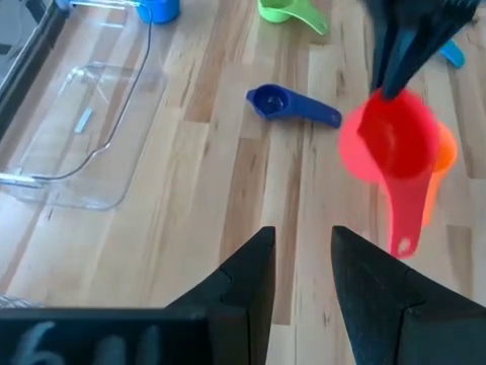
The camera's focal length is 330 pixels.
(1) If you swept your gaze across the photo from one side edge to the other, which edge, right or left, should you start from to reach the orange plastic cup near (448, 147) as late as possible?
Solution: Left
(2) If the red measuring cup near (389, 140) swapped spots with whatever lies at the centre of the frame, would the red measuring cup near (389, 140) head left or right?
Solution: Left
(3) If a radar at the camera scanned the scene, which of the orange plastic cup near (448, 147) or the red measuring cup near (389, 140) would give the longer echo delay?
Solution: The orange plastic cup
(4) If the camera fired its flash, would the orange plastic cup near (448, 147) catch more of that light than the red measuring cup near (389, 140)?
Solution: No
